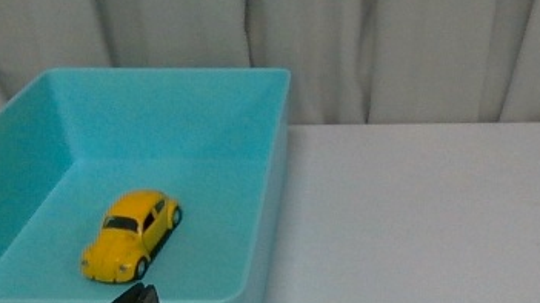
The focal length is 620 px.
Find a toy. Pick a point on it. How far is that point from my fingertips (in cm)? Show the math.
Where the fingertips would meet: pixel (394, 289), depth ≈ 10.2 cm
Toy: pixel (142, 219), depth ≈ 45.6 cm
Ahead = object depth − fingertip depth = 45.6 − 10.2 = 35.4 cm
Right of the fingertips ≈ -15.7 cm
Down from the fingertips ≈ 2.3 cm
Total distance = √(ahead² + right² + down²) = √(35.4² + (-15.7)² + 2.3²) = 38.8 cm
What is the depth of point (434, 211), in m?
0.558
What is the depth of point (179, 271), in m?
0.471
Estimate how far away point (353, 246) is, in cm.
50.4
